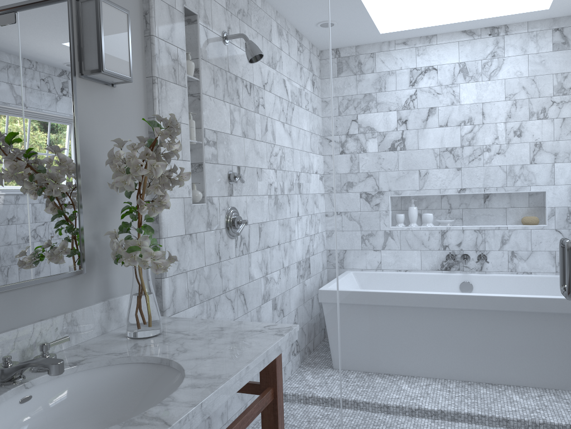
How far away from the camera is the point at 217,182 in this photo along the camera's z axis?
17.0ft

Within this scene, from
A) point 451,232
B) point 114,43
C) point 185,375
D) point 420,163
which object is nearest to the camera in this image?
point 185,375

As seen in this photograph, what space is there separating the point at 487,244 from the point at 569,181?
1110mm

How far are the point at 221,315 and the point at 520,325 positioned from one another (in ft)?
8.77

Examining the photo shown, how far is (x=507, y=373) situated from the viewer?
4.25m

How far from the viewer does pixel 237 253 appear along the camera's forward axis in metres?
4.94

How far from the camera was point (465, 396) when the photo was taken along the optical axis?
161 inches

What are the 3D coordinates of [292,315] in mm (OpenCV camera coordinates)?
(72, 1053, 5143)

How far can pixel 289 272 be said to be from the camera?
5.29 meters

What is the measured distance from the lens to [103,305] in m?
1.70

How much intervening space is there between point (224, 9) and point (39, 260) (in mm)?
5222

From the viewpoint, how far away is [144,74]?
1.98 m

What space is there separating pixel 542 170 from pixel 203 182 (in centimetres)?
370

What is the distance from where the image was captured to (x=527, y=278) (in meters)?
5.06

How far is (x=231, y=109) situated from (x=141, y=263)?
4.29 meters

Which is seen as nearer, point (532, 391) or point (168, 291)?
point (168, 291)

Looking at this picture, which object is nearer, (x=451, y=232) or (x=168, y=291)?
(x=168, y=291)

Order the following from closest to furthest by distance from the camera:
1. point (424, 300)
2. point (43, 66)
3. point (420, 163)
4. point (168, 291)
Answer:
point (43, 66) → point (168, 291) → point (424, 300) → point (420, 163)

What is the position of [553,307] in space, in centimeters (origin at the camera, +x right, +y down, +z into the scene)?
(233, 81, 429)

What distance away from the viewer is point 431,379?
4.41m

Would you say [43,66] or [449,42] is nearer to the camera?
[43,66]

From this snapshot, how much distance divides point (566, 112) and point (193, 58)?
4.28m

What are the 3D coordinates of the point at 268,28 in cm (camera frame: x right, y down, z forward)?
(-21, -234, 624)
